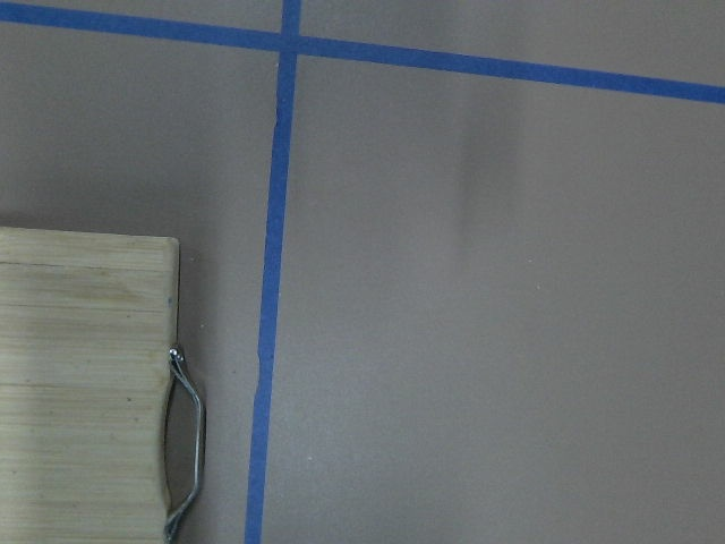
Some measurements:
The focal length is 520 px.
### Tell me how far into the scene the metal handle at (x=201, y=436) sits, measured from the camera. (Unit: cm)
Roughly 31 centimetres.

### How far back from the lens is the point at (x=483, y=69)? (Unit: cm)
Roughly 32 centimetres.

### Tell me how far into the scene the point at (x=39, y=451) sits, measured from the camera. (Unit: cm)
Roughly 29 centimetres.

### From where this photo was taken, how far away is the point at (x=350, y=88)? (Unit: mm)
Roughly 309 millimetres.

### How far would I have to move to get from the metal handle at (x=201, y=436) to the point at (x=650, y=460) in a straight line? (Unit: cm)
Roughly 29 centimetres.

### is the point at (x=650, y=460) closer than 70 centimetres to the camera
Yes.

